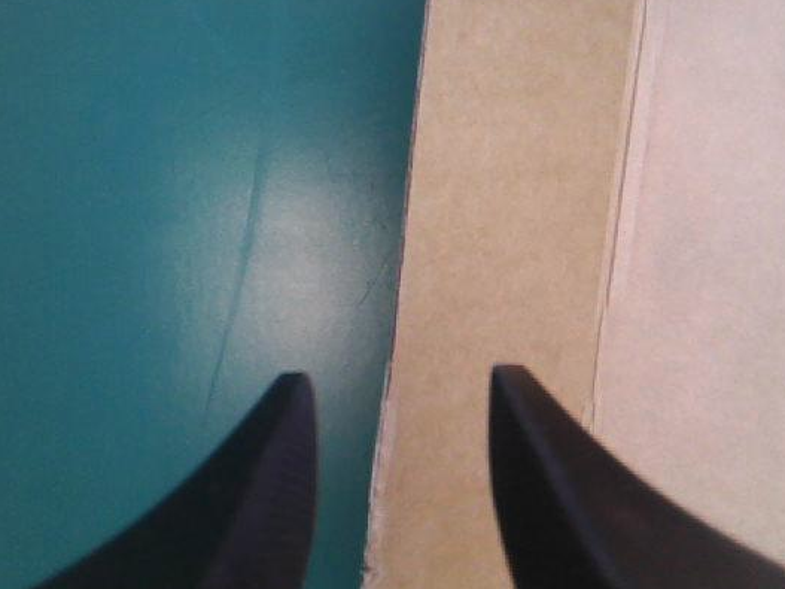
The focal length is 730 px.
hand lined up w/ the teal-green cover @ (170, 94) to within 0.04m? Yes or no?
No

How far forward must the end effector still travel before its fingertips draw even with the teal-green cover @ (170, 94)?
0.199m

